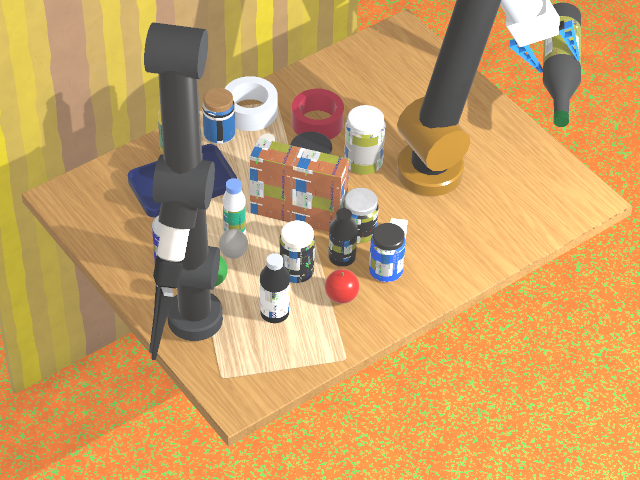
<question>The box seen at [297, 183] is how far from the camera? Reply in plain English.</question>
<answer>Maybe 347 cm.</answer>
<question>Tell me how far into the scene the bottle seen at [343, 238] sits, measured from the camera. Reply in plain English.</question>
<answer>That's 343 cm.</answer>
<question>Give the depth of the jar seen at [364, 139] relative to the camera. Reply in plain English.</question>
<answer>Roughly 357 cm from the viewpoint.</answer>
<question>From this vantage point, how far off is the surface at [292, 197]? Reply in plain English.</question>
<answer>350 cm.</answer>
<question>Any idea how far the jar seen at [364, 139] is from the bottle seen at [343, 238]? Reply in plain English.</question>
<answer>I get 25 cm.</answer>
